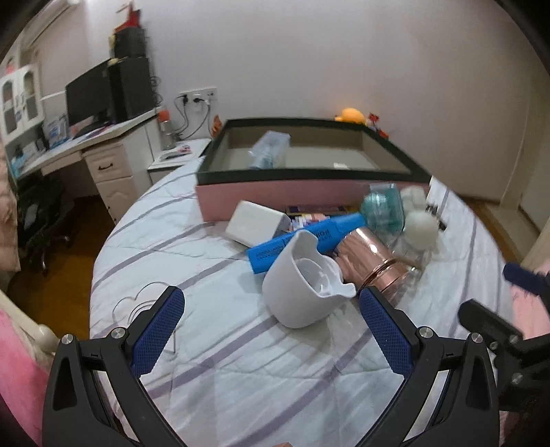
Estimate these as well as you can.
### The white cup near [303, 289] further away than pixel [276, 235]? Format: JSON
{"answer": false}

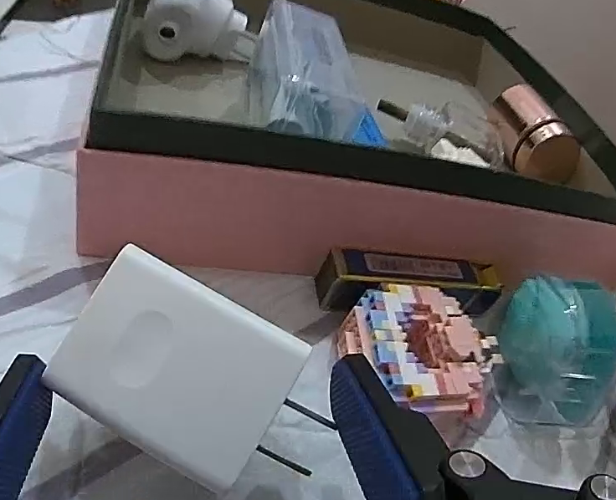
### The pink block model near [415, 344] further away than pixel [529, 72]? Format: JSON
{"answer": false}

